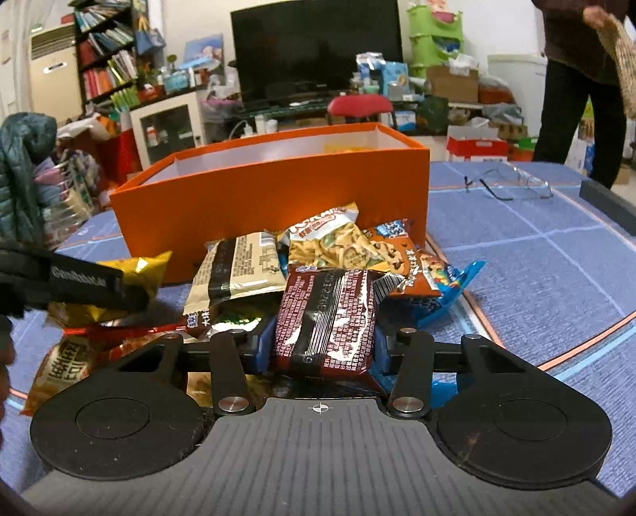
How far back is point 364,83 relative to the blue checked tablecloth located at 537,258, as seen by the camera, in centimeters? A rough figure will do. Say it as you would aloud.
One hundred eighteen centimetres
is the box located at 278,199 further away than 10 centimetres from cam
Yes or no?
Yes
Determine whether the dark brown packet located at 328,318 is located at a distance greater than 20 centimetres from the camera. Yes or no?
No
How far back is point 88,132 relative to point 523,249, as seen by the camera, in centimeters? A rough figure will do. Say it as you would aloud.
Eighty-five centimetres
